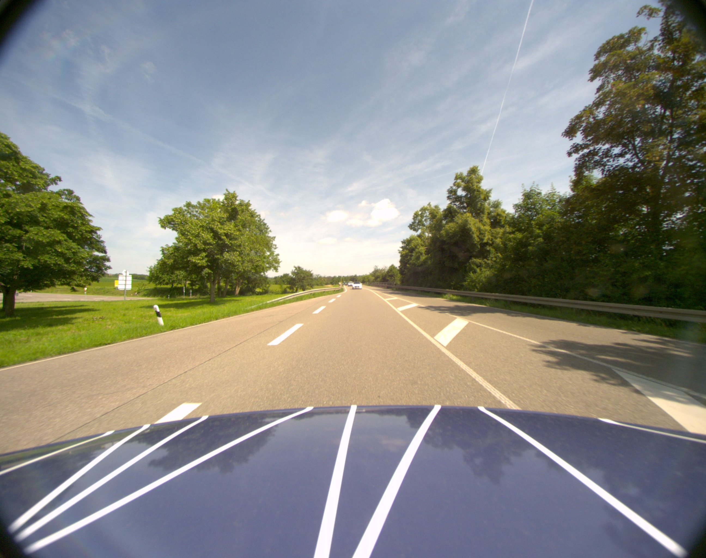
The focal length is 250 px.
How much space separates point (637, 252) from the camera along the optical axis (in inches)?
389

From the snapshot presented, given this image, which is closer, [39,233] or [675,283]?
[675,283]

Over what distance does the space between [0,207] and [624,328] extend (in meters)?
24.4

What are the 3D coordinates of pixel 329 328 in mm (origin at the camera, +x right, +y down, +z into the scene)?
(-892, 1650, 8858)

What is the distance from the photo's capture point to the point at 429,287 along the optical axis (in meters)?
31.6

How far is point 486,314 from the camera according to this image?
38.8 feet

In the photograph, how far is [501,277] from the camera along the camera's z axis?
18.3 m

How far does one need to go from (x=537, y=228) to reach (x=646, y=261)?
741 centimetres

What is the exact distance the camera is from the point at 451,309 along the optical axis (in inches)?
544

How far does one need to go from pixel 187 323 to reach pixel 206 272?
48.0 feet

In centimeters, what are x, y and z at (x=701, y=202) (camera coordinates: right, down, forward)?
(1110, -254, 793)

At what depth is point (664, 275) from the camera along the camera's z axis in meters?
8.45

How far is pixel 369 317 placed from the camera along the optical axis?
36.2ft

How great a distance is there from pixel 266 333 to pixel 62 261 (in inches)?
471

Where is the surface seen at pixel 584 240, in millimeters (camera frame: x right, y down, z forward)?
(10141, -1812, 10902)

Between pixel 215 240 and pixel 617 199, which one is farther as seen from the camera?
pixel 215 240

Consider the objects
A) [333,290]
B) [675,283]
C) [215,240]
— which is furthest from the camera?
[333,290]

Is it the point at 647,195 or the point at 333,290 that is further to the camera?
the point at 333,290

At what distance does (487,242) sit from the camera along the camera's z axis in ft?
74.3

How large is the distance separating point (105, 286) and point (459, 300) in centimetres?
8957

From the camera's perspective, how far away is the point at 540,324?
9.38m

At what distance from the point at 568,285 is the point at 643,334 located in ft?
18.9

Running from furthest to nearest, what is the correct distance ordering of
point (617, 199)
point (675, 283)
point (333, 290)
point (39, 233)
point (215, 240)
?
point (333, 290) → point (215, 240) → point (39, 233) → point (617, 199) → point (675, 283)
